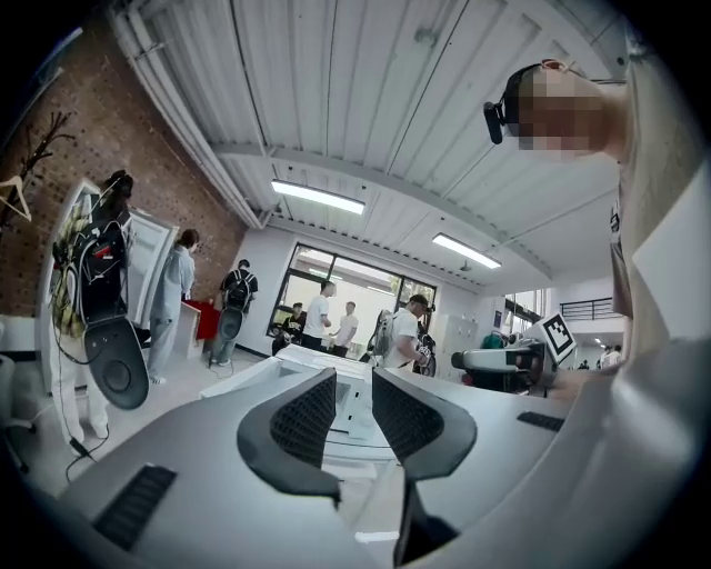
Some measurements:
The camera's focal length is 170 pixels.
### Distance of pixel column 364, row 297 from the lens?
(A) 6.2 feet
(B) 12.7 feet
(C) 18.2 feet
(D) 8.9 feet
(B)

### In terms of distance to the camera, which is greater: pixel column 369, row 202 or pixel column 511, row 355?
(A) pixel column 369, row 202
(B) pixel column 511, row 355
(A)

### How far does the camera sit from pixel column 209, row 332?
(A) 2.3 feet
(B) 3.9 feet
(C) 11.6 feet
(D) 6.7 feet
(D)

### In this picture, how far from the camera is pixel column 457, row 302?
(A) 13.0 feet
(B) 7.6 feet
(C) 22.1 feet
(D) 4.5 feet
(A)

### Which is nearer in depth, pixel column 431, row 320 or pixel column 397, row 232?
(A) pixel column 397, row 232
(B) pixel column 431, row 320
(A)

